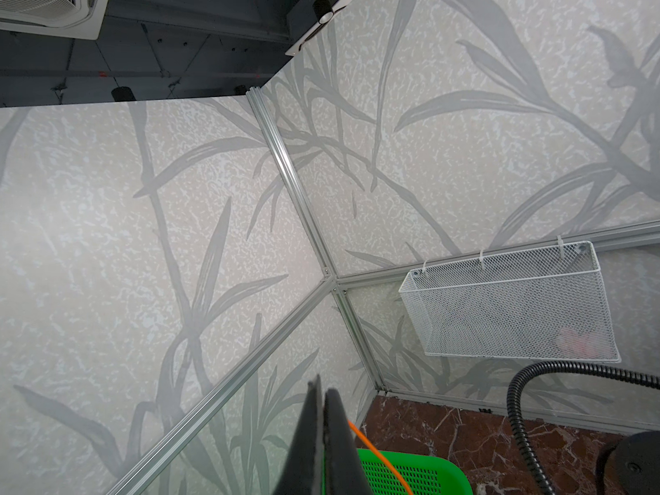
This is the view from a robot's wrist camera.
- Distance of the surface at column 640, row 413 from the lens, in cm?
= 59.4
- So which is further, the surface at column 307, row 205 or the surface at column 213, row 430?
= surface at column 307, row 205
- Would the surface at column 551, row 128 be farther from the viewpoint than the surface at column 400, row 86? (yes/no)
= no
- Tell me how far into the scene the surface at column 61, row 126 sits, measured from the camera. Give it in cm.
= 44.2
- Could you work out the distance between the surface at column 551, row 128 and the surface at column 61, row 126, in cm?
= 82.7
